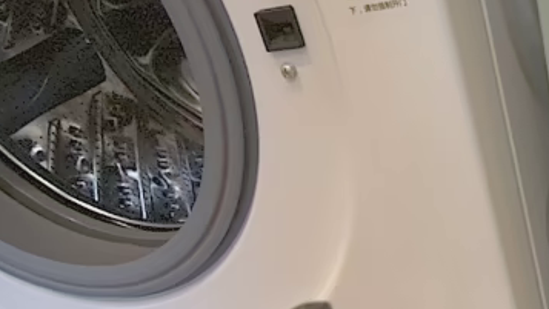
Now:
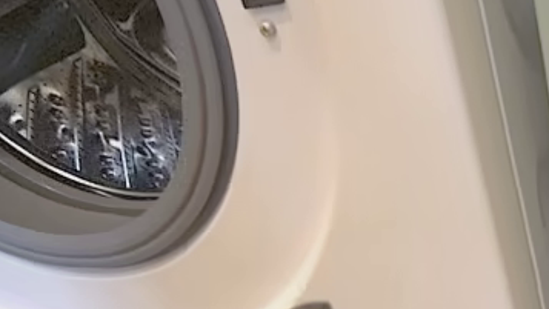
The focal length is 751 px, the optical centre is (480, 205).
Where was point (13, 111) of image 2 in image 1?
[34, 143]
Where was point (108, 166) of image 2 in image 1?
[125, 197]
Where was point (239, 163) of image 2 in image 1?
[257, 198]
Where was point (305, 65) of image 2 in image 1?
[324, 105]
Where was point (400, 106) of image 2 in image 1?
[414, 145]
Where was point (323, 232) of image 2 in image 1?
[338, 265]
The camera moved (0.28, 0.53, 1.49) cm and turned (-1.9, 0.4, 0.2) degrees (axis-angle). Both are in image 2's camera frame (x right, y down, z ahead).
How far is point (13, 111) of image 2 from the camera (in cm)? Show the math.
Same point in image 1: (34, 143)
Lens distortion: too large to triangulate
Depth ≈ 55.9 cm
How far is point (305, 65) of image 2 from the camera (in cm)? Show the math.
Same point in image 1: (324, 105)
Lens distortion: small
With the camera's turn undone = (324, 105) rotated by (1.9, -0.4, -0.2) degrees = (317, 80)
Parallax in y = 80 - 65 = 15 px
Pixels from centre = 80 - 205 = -125 px
Depth = (focal length · move down - pixels from centre · move ahead) / parallax = (751 · 0.53 - (-125) · 1.49) / 15 = (398.03 - (-186.25)) / 15 = 584.28 / 15 = 39.0 cm
